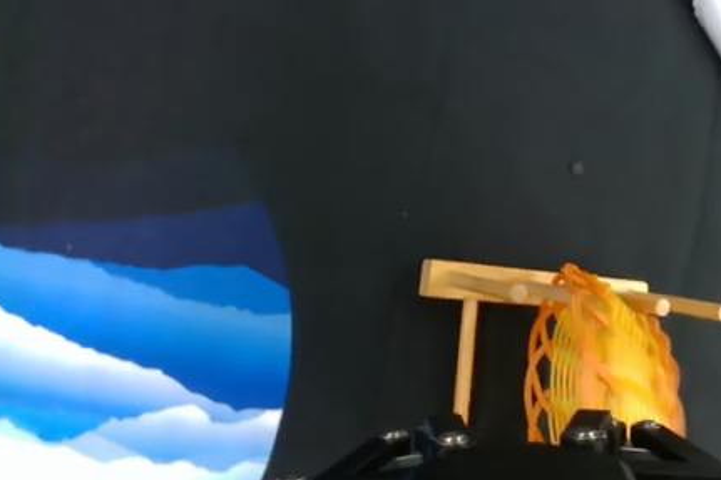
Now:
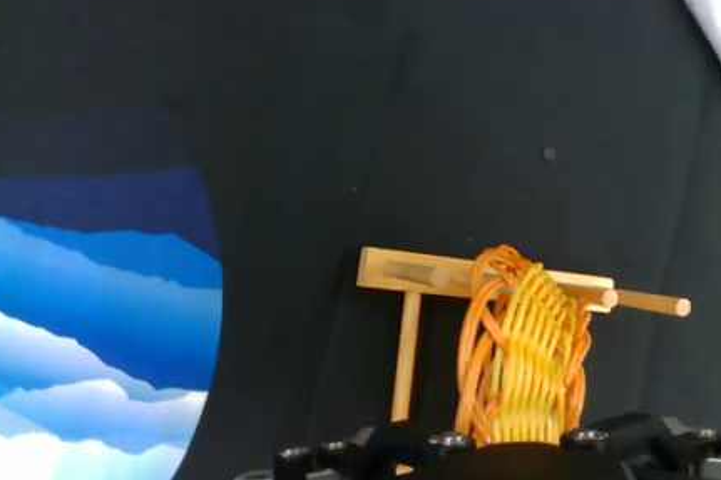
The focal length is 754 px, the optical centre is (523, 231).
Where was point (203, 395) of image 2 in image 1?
[278, 413]
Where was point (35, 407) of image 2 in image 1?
[129, 434]
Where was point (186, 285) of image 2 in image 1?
[258, 312]
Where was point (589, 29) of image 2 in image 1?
[611, 48]
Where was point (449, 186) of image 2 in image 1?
[489, 204]
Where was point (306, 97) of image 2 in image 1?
[358, 129]
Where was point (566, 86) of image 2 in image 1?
[591, 103]
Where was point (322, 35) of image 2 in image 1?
[369, 69]
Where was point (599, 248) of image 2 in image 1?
[628, 253]
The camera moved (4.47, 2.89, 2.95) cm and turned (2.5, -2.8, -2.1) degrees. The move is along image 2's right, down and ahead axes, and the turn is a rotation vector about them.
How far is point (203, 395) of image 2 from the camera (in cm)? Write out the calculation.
In image 1: (278, 413)
Lens distortion: small
Corrected for the turn = (278, 413) rotated by (-2.5, 2.8, 2.1) degrees = (309, 437)
Disparity in x = 309 - 203 = 106 px
Pixels from centre = 309 - 523 = -214 px
Depth = (focal length × move right - pixels from centre × move ahead) / disparity = (754 × 4.47 - (-214) × 2.95) / 106 = (3370.38 - (-631.3)) / 106 = 4001.68 / 106 = 37.8 cm
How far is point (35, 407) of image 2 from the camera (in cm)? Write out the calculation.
In image 1: (129, 434)
Lens distortion: small
Corrected for the turn = (129, 434) rotated by (-2.5, 2.8, 2.1) degrees = (163, 451)
Disparity in x = 163 - 35 = 128 px
Pixels from centre = 163 - 523 = -360 px
Depth = (focal length × move right - pixels from centre × move ahead) / disparity = (754 × 4.47 - (-360) × 2.95) / 128 = (3370.38 - (-1062)) / 128 = 4432.38 / 128 = 34.6 cm
